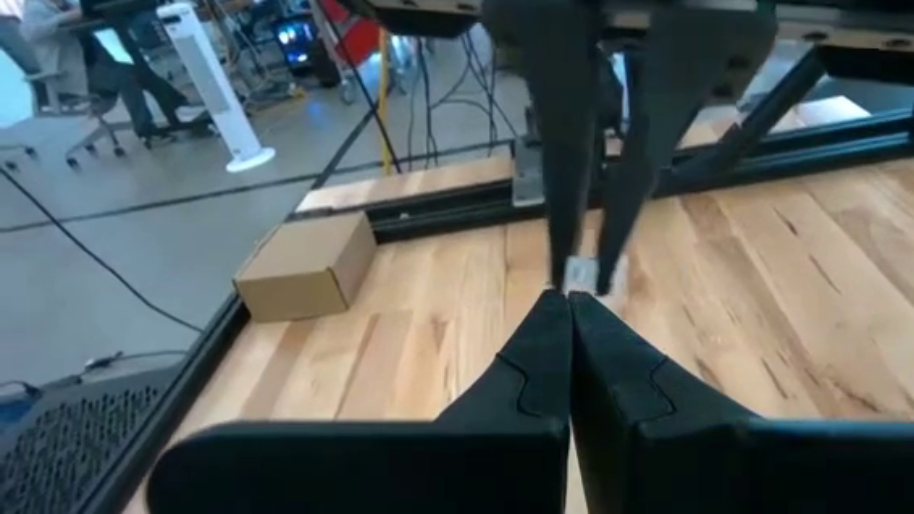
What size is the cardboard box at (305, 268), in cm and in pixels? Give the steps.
Real size ≈ 13.2 cm
Opposite edges: (234, 279), (371, 259)
Size in pixels = sqrt((371 - 234)^2 + (279 - 259)^2) = 138 px
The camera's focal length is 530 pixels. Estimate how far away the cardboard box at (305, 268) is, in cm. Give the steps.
Depth = focal length * real size / size in pixels = 530 * 13.2 / 138 = 50.7 cm
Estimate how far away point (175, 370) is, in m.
0.461
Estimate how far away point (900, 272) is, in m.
0.411
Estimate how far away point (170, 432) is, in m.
0.420
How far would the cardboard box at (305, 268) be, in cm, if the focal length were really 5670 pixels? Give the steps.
Depth = focal length * real size / size in pixels = 5670 * 13.2 / 138 = 542.3 cm
